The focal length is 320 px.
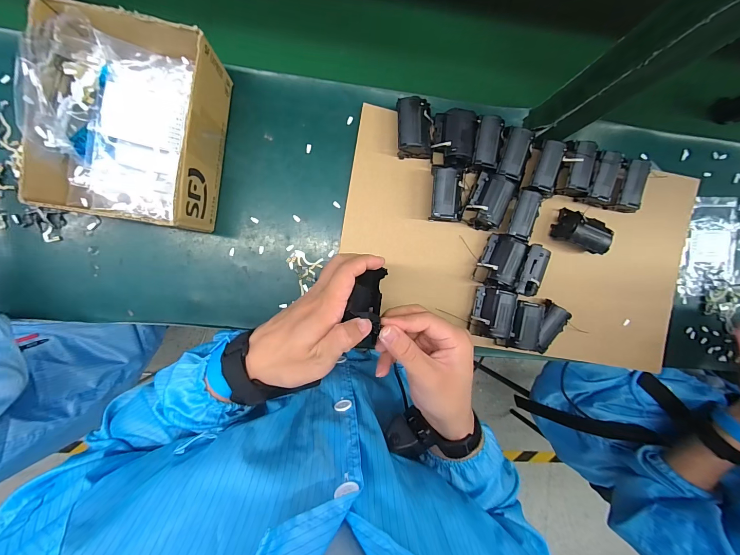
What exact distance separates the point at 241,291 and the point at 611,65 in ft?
1.59

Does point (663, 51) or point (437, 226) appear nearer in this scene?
point (663, 51)

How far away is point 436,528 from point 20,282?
0.56 m

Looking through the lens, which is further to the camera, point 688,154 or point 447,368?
point 688,154

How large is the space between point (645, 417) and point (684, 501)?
177mm

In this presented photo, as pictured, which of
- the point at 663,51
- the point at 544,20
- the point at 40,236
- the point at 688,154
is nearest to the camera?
the point at 663,51

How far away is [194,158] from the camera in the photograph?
0.33 metres

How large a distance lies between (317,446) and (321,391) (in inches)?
4.08

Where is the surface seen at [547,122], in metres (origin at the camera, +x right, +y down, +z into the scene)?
(0.225, -0.197, 0.401)

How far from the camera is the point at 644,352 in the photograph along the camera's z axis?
1.589 feet

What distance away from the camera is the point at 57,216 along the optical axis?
39.5cm

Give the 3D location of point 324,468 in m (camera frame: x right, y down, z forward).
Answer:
(-0.038, 0.158, 0.261)

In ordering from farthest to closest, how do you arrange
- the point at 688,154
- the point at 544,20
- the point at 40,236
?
the point at 544,20 → the point at 688,154 → the point at 40,236

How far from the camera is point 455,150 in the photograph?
0.40 meters

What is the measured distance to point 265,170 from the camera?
0.42 metres

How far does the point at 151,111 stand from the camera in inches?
12.63

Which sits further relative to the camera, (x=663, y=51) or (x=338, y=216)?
(x=338, y=216)

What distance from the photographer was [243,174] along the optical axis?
1.367ft

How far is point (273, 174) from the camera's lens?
422 mm

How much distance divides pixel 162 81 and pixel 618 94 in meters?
0.48

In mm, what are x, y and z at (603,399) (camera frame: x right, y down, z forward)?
(454, 238, 615)

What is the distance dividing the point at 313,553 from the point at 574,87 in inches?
19.78

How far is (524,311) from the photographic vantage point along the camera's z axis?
42.6 centimetres
